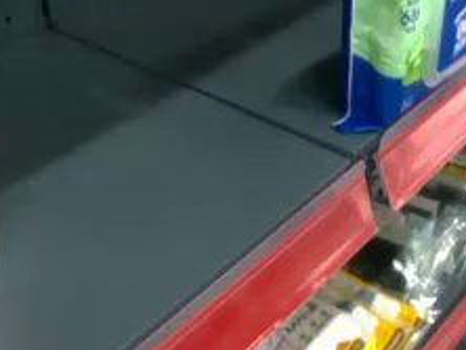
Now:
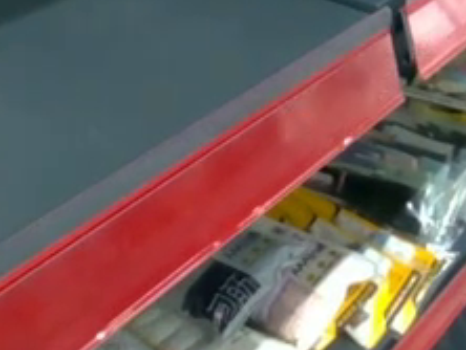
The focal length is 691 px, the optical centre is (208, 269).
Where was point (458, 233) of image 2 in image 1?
[441, 290]
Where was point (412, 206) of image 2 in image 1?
[398, 263]
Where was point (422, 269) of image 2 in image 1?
[406, 327]
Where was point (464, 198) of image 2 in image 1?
[448, 253]
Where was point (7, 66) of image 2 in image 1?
[44, 222]
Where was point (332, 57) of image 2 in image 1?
[315, 210]
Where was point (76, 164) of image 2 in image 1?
[107, 330]
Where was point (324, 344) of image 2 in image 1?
out of view
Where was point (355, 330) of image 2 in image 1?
out of view
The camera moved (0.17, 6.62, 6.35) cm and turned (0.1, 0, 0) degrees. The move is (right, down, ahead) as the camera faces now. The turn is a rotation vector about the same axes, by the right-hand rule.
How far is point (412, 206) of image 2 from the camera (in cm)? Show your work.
Match in image 1: (398, 263)
Lens distortion: small
Corrected for the turn = (398, 263) rotated by (-0.1, 0, 0) degrees = (398, 264)
Parallax in y = 264 - 206 = 58 px
Pixels from centre = 264 - 269 = -5 px
Depth = (focal length * move down - pixels from centre * move ahead) / parallax = (691 * 6.62 - (-5) * 6.35) / 58 = (4574.42 - (-31.75)) / 58 = 4606.17 / 58 = 79.4 cm
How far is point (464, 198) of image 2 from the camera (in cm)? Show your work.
Match in image 1: (448, 253)
Lens distortion: small
Corrected for the turn = (448, 253) rotated by (-0.1, 0, 0) degrees = (448, 254)
Parallax in y = 254 - 198 = 56 px
Pixels from centre = 254 - 269 = -15 px
Depth = (focal length * move down - pixels from centre * move ahead) / parallax = (691 * 6.62 - (-15) * 6.35) / 56 = (4574.42 - (-95.25)) / 56 = 4669.67 / 56 = 83.4 cm
